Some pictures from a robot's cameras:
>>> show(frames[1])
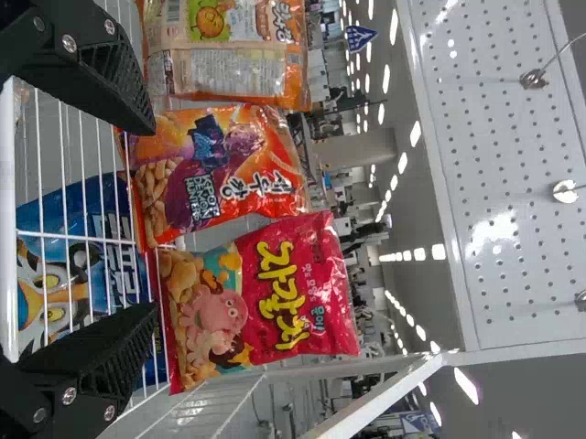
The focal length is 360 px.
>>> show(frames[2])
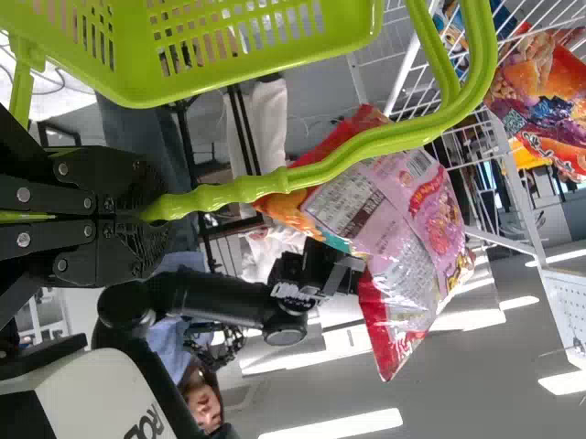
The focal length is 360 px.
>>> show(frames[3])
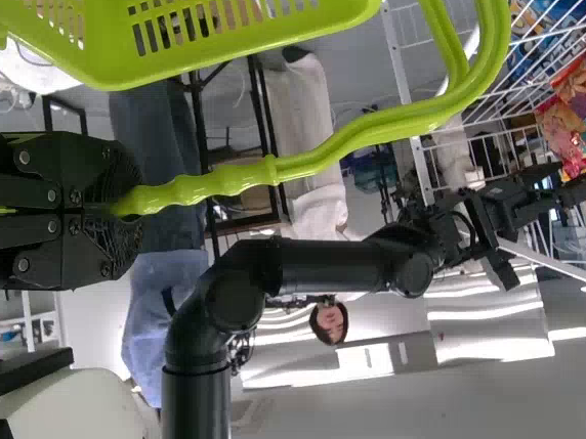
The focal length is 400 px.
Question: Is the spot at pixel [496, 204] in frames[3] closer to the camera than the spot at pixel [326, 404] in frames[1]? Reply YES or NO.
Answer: YES

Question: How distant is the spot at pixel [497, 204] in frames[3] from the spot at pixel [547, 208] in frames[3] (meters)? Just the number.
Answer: 0.065

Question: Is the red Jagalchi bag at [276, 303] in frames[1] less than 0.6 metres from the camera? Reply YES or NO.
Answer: YES

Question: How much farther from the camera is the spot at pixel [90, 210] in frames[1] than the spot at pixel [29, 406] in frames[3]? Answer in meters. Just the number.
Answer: 0.179

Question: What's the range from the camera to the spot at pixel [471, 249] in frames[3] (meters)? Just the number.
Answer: 0.639

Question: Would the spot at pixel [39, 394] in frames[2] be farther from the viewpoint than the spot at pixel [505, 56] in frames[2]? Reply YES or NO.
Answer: NO

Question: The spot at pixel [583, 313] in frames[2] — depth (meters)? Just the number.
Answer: 0.623

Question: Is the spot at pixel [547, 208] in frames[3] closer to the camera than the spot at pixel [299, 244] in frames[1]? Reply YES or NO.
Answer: NO

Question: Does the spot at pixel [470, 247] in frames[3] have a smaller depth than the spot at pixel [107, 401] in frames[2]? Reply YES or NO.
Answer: NO

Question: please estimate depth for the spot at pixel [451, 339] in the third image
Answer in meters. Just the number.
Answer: 3.800

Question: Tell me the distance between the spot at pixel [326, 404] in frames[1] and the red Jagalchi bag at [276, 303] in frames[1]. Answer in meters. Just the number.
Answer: 6.265

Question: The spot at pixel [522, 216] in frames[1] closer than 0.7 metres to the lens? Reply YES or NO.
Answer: YES

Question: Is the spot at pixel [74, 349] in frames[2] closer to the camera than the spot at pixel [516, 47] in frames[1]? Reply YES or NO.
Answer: YES

